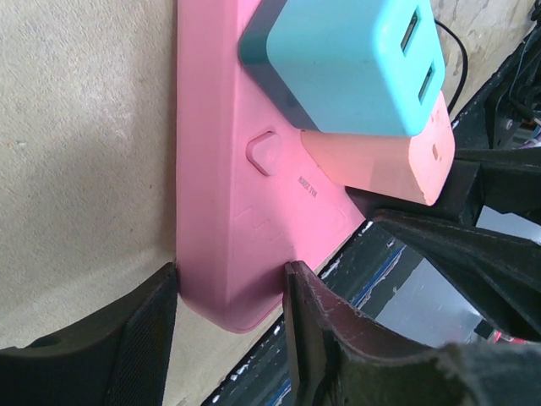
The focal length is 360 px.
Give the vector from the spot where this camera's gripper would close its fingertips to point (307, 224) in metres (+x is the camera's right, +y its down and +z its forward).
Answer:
(0.029, -0.017, 0.003)

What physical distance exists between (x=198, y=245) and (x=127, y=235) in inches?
1.51

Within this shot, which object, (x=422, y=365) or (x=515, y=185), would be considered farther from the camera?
(x=515, y=185)

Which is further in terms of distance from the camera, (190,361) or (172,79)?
(190,361)

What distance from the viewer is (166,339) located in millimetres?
114

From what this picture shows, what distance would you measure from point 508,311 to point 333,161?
0.099 m

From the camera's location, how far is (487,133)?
349 millimetres

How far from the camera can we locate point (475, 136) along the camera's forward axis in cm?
33.7

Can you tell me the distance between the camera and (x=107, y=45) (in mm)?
115

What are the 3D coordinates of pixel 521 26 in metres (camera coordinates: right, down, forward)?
(0.214, -0.150, 0.317)

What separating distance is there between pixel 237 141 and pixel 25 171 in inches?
2.72

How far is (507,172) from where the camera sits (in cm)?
14.3

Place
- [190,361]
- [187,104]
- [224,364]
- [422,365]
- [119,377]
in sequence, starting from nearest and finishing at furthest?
1. [422,365]
2. [119,377]
3. [187,104]
4. [190,361]
5. [224,364]

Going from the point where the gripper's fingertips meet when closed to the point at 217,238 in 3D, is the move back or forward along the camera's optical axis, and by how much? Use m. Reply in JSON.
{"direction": "back", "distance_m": 0.027}

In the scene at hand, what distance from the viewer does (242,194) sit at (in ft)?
0.390

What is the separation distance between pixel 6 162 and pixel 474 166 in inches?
6.49

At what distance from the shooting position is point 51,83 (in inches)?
4.28

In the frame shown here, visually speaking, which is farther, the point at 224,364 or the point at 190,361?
the point at 224,364

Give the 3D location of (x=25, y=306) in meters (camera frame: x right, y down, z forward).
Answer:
(-0.090, 0.038, 0.129)

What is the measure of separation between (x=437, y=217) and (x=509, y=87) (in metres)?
0.254

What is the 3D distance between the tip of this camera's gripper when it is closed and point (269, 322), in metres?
0.108

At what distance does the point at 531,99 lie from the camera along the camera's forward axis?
350mm

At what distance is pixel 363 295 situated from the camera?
30.0 centimetres

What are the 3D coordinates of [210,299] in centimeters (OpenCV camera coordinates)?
(-2.2, 3.5, 12.9)

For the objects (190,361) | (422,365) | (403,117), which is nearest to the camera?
(422,365)

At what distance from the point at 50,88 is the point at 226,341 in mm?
166

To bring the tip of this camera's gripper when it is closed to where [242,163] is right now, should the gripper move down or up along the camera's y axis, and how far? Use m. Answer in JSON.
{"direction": "up", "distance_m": 0.038}
